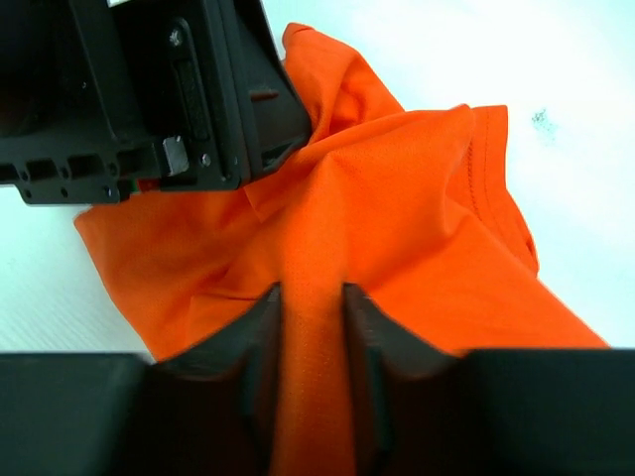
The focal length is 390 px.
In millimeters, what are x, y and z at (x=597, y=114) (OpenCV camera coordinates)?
(166, -71, 226)

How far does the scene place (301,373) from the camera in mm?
118

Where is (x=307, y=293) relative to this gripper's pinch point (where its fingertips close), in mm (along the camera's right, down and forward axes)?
(-2, -2, -20)

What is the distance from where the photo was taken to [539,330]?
15.9cm

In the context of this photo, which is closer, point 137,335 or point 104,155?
point 104,155

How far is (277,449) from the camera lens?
11.3 centimetres

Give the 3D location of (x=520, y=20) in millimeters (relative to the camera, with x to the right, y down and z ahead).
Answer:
(127, -133, 238)

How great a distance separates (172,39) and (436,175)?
107 millimetres

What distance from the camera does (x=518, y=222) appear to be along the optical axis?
202 mm

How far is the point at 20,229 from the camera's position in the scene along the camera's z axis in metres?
0.198

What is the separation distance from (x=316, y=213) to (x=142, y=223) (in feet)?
0.276

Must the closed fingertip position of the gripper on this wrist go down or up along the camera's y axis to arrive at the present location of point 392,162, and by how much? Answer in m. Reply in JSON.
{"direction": "up", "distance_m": 0.050}

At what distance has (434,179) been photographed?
6.18 inches

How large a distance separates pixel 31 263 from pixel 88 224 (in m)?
0.047

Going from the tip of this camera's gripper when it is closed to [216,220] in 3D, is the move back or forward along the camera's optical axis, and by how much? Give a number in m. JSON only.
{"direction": "forward", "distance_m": 0.027}

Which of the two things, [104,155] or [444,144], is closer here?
[104,155]

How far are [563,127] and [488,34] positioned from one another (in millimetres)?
72

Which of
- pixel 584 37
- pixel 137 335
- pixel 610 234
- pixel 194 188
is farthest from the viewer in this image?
pixel 584 37

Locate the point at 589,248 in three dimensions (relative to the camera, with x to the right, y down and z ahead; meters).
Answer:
(0.149, 0.006, 0.208)

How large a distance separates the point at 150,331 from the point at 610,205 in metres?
0.248

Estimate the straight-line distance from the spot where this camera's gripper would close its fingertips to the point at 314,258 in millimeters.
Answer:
19

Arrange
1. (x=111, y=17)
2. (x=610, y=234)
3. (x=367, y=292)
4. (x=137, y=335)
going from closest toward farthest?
1. (x=111, y=17)
2. (x=367, y=292)
3. (x=137, y=335)
4. (x=610, y=234)

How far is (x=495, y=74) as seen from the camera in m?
0.229

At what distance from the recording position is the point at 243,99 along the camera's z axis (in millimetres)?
104

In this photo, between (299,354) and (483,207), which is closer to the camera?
(299,354)

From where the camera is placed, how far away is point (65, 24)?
0.087 meters

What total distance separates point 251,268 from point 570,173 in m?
0.187
